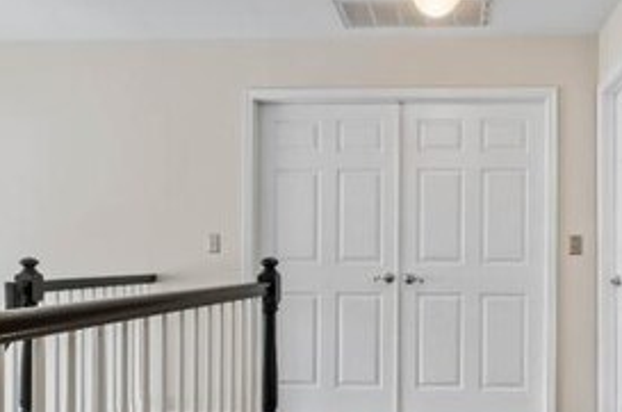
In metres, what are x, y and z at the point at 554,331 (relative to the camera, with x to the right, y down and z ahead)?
(1.42, 0.73, 4.10)

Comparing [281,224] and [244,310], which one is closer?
[244,310]

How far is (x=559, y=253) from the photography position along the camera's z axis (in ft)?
13.6

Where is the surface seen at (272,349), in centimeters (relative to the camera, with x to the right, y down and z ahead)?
(-15, 60, 309)

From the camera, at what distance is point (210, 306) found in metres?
2.45

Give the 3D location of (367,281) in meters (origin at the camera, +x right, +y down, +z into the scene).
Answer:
(0.36, 0.46, 4.45)

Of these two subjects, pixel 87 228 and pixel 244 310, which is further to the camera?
pixel 87 228

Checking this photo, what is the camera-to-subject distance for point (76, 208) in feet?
15.6

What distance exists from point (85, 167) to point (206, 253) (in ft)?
2.95

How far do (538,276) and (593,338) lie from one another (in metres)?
0.48

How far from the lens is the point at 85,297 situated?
13.1 feet

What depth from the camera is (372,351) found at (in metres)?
4.41

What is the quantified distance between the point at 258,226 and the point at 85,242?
1046mm

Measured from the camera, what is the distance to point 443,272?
14.3 ft

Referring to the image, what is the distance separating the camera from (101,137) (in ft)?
15.6

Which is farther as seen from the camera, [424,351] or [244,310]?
[424,351]

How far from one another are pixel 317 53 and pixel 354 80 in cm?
27

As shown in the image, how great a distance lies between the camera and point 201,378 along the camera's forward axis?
2.69 metres

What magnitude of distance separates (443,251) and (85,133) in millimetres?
2259

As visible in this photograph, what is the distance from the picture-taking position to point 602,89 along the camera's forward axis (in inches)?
158

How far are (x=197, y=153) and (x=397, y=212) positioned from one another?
4.08 feet
